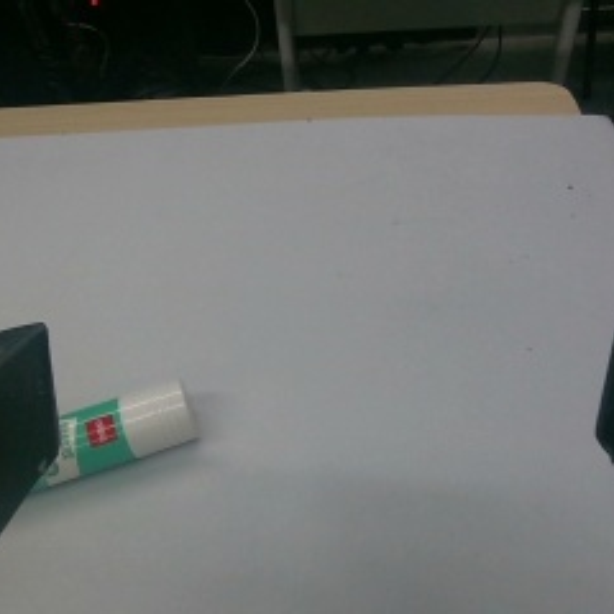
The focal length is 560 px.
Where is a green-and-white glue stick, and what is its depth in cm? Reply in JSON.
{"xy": [129, 428], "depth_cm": 20.8}
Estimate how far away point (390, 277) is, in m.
0.277
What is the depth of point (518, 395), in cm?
22.0
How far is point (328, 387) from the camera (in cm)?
23.5
